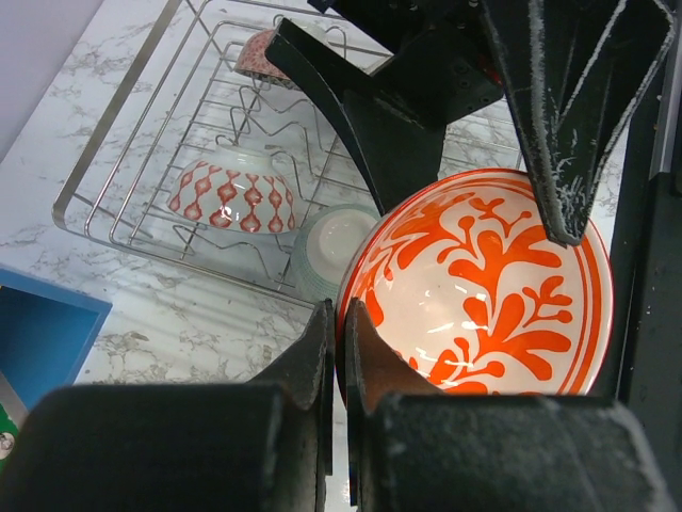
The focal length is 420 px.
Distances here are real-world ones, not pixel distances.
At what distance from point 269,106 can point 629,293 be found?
44.4cm

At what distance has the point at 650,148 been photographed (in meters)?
0.46

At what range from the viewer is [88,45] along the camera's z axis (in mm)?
555

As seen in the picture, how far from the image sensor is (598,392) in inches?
15.19

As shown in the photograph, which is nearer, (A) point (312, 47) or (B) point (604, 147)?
(B) point (604, 147)

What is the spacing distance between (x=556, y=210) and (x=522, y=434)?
4.51 inches

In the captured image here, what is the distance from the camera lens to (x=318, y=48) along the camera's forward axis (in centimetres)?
18.6

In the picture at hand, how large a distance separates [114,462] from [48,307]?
499 mm

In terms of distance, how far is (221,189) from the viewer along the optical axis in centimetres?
33.1

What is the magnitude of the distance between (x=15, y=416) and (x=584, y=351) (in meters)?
0.47

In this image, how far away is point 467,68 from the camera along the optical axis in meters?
0.18

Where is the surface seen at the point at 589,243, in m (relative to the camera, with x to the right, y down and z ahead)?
(0.093, -0.005, 0.160)

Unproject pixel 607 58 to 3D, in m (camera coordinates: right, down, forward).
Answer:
(0.088, -0.067, 0.140)

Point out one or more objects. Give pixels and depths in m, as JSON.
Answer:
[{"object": "pale green bowl", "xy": [325, 240], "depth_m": 0.353}, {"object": "diamond-patterned bowl", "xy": [229, 192], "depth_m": 0.331}, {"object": "orange-and-white floral bowl", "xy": [480, 288], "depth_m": 0.191}, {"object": "reddish bowl", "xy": [253, 56], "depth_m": 0.380}]

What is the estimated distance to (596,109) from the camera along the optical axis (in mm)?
140

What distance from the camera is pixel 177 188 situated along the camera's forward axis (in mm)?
347

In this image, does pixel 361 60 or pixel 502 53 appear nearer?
pixel 502 53

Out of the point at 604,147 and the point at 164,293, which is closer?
the point at 604,147
